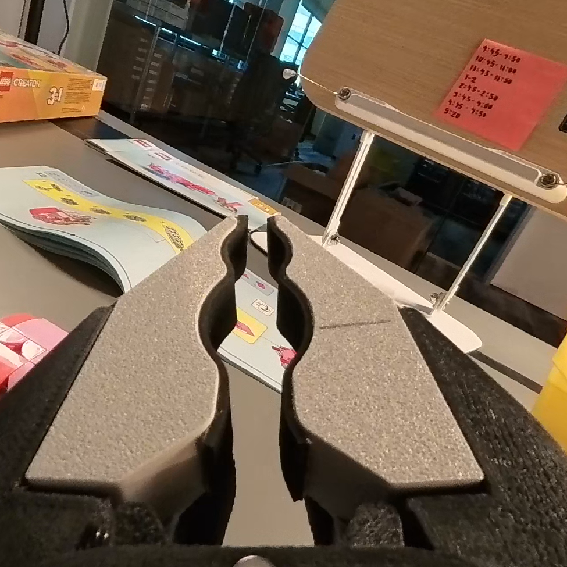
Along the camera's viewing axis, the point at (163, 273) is 10.6 cm out.
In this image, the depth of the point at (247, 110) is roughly 426.8 cm.
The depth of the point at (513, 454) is 7.1 cm.
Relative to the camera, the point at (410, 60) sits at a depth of 43.4 cm.
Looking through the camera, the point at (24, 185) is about 37.6 cm away.
